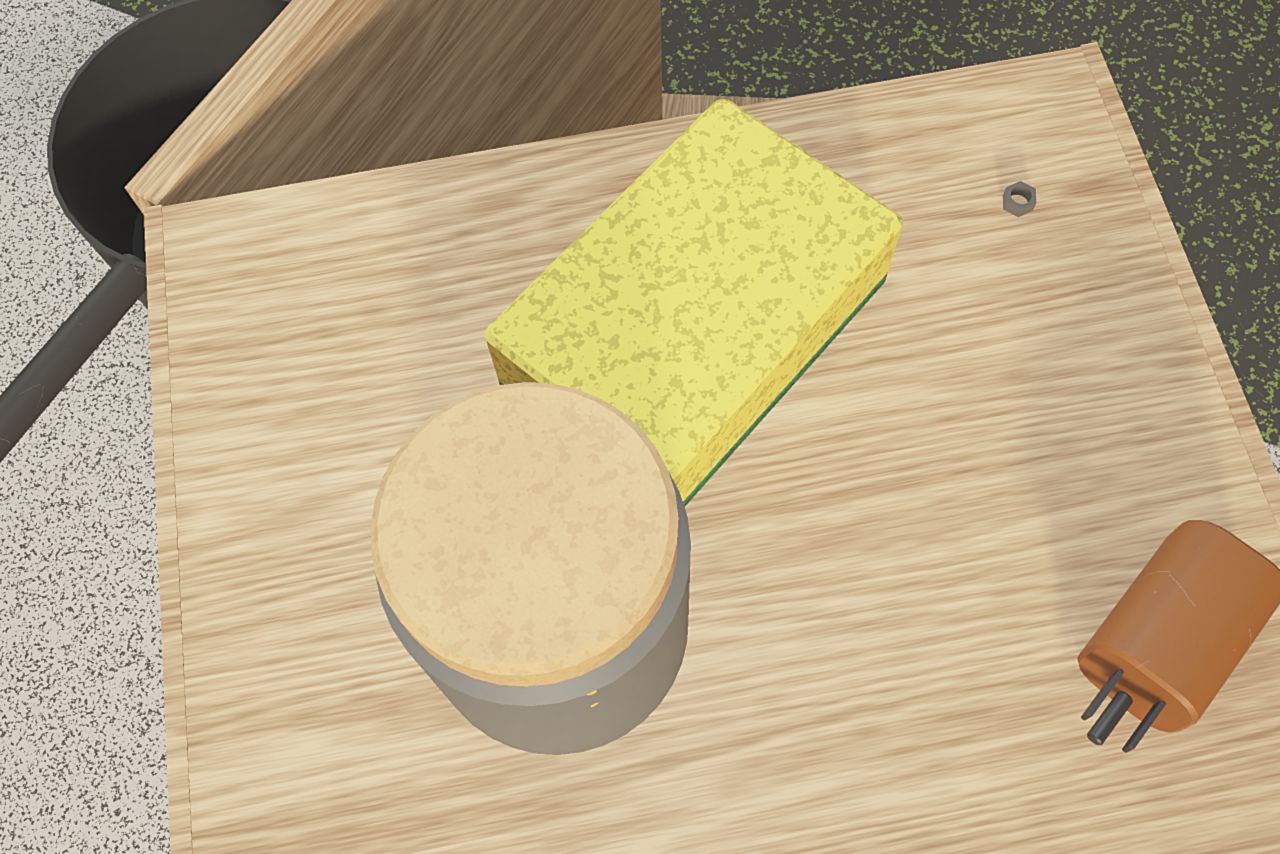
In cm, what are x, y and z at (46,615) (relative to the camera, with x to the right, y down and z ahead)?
(-35.1, 11.1, 74.9)

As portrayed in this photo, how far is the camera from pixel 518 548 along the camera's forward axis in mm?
275

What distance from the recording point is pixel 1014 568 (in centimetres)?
37.0

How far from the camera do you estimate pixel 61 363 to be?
0.674 m

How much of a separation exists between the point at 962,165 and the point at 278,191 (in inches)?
9.08

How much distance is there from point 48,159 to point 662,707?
1.862 feet

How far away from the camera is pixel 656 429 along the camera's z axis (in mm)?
351

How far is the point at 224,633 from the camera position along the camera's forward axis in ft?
1.211

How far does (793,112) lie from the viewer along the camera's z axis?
436 millimetres

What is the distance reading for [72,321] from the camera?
26.97 inches

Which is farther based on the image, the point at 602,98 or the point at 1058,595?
the point at 602,98

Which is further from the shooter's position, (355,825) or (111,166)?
(111,166)

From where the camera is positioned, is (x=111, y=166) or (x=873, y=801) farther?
(x=111, y=166)

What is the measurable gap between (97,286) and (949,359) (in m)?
0.503

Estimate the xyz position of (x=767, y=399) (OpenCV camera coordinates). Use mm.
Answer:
(38, -8, 378)

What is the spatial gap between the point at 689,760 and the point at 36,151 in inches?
29.14

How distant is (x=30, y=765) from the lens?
0.715 metres
